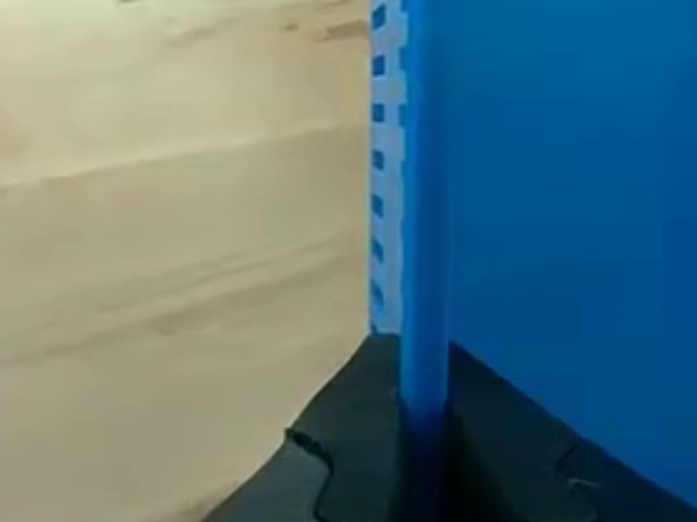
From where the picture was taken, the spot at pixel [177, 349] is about 32.1 centimeters away.
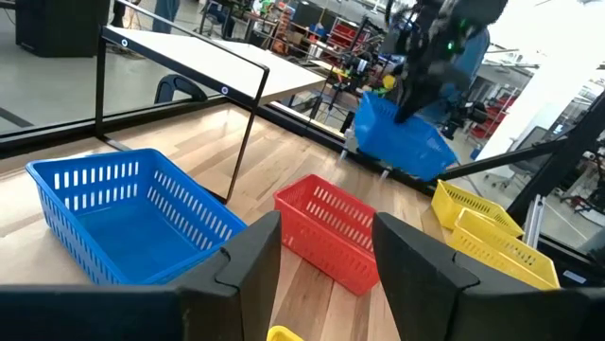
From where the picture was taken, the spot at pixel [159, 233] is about 30.7 centimeters away.
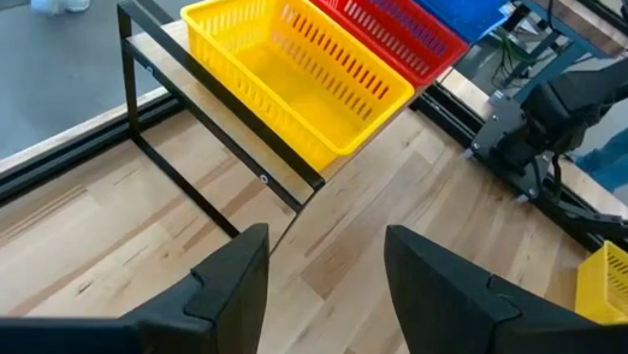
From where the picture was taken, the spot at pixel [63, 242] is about 34.2 centimeters away.
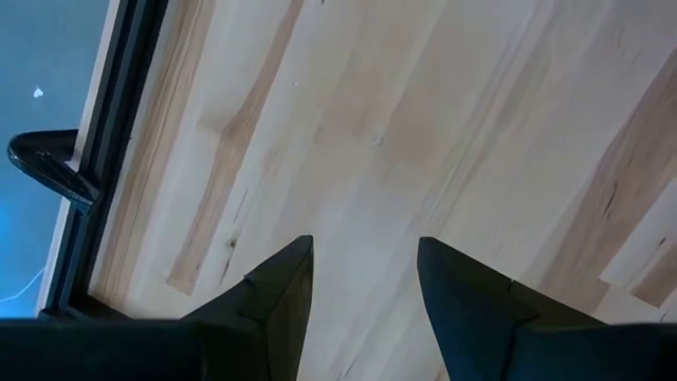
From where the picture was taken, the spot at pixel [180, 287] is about 29.7 centimeters away.
